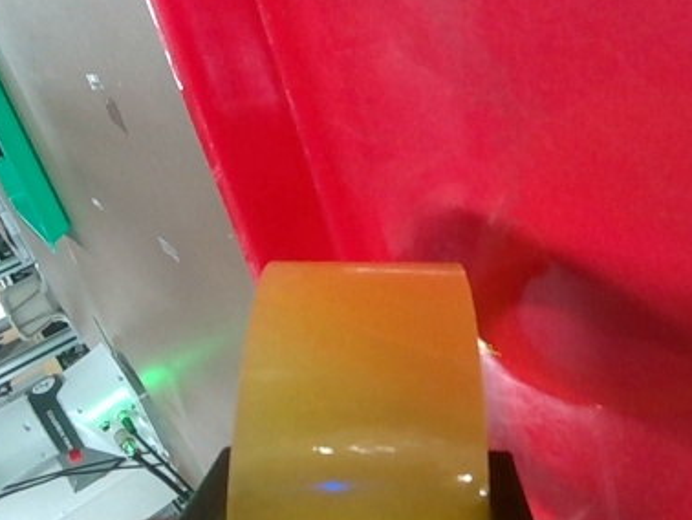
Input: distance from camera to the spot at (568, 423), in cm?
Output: roughly 21.0 centimetres
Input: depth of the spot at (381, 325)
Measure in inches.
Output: roughly 5.5 inches
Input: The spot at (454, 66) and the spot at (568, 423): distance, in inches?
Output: roughly 4.4 inches
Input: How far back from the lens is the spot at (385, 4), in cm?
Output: roughly 18.6 centimetres
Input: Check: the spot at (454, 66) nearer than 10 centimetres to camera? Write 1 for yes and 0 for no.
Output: 0
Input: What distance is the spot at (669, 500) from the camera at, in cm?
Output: roughly 18.7 centimetres
